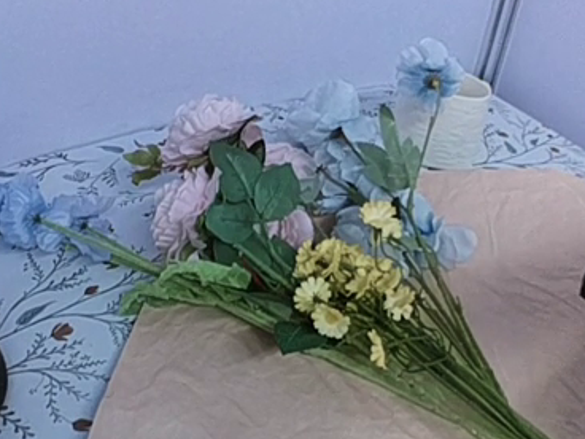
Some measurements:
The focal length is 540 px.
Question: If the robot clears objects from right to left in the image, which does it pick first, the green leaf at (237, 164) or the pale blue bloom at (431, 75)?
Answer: the pale blue bloom

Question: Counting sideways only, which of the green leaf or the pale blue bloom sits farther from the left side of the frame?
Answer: the pale blue bloom

